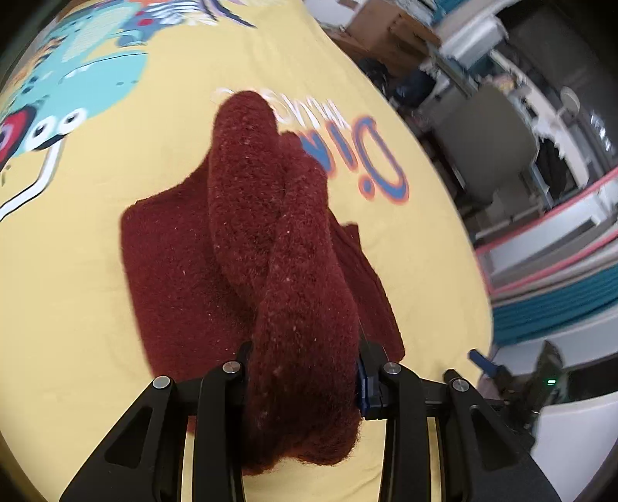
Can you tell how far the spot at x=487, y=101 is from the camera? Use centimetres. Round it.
63 cm
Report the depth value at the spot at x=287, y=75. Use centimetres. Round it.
41 cm
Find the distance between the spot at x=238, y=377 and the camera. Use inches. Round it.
3 in
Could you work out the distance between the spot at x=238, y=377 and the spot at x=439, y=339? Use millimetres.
386 mm
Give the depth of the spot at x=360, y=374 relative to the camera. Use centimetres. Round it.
8 cm
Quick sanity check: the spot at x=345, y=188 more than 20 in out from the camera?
No
